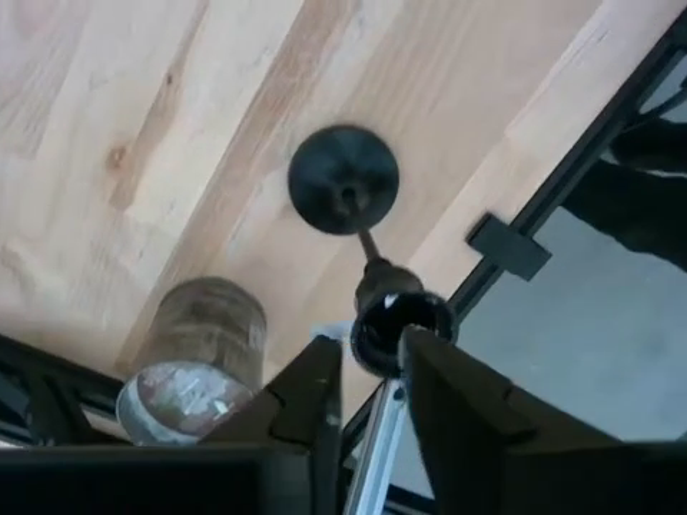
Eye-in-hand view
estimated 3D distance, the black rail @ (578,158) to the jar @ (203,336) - 9.9 inches
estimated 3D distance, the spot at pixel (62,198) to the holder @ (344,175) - 7.0 inches
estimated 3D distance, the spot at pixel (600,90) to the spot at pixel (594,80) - 0.3 inches
